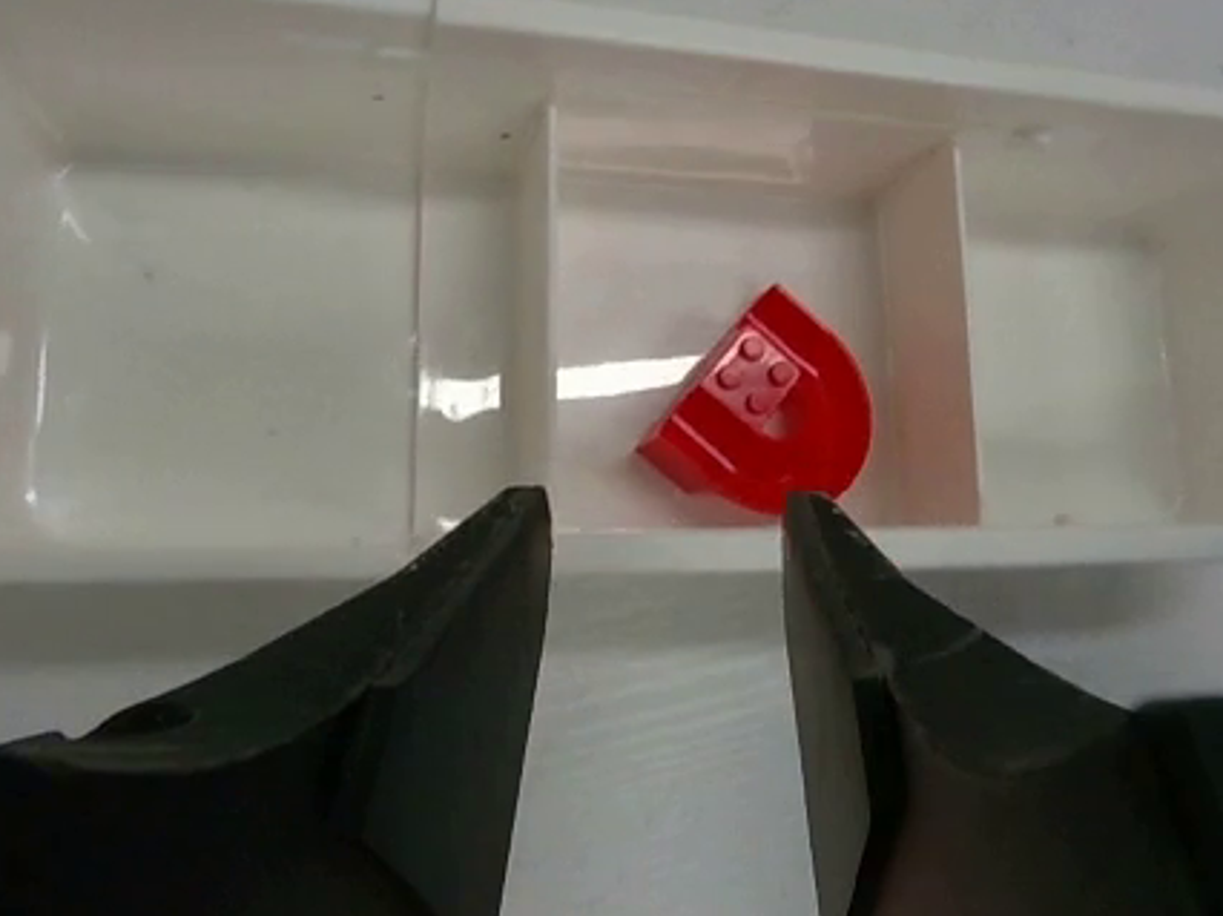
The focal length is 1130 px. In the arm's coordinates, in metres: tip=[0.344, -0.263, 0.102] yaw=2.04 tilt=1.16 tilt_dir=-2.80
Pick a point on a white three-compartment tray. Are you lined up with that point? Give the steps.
White three-compartment tray: pixel (231, 274)
Where the gripper would land if it went straight down: (628, 544)
Offset right in the picture: about -0.072 m
Offset up in the picture: about 0.059 m
Picture right, in the arm's axes = (cos(yaw), sin(yaw)) = (cos(2.04), sin(2.04)) = (-0.452, 0.892)
Picture up, in the arm's axes = (-sin(yaw), cos(yaw)) = (-0.892, -0.452)
Move = offset right * picture right + offset up * picture up = -0.072 * (-0.452, 0.892) + 0.059 * (-0.892, -0.452) = (-0.020, -0.091) m
Goal = tip + move = (0.344, -0.263) + (-0.020, -0.091) = (0.324, -0.354) m
Distance to move = sqrt((-0.020)^2 + (-0.091)^2) = 0.093 m
Lined up (within 0.02 m)? 0.093 >= 0.02, so no
